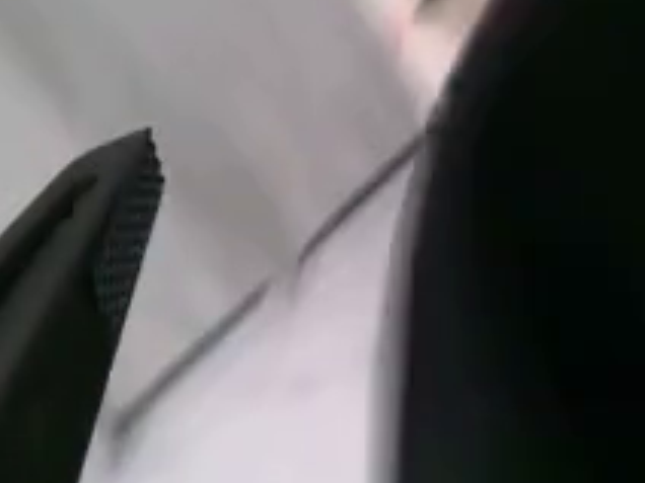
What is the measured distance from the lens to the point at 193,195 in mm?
1525

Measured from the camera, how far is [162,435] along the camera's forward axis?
5.282 feet

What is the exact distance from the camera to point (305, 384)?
1.54 m

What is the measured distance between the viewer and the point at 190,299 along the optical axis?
1.64 m

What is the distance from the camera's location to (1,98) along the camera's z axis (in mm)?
1330

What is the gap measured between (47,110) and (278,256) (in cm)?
45.2

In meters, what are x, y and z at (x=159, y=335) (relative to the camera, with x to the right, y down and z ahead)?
(-0.249, 0.149, 1.637)

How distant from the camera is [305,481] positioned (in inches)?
56.24

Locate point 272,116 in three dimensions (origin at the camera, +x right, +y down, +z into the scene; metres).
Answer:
(-0.072, -0.196, 1.574)

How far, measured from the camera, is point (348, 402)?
148.0 centimetres

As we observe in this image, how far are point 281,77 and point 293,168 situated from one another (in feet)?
0.51

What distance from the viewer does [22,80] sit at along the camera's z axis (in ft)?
4.35

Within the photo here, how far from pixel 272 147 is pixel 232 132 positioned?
0.253 feet

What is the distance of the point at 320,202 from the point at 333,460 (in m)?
0.45

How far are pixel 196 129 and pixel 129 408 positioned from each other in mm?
469

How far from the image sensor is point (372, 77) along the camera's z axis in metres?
1.61

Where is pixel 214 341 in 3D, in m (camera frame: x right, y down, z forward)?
(-0.168, 0.163, 1.673)
